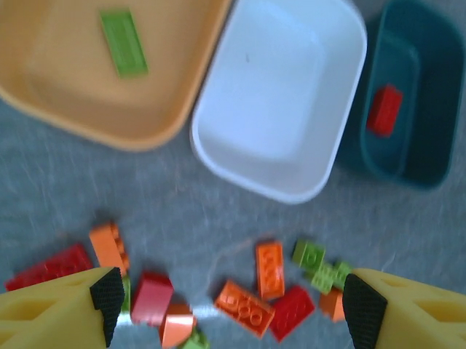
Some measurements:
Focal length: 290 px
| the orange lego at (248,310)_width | 1.3 inches |
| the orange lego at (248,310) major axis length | 2.5 inches |
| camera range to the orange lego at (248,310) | 12.7 inches |
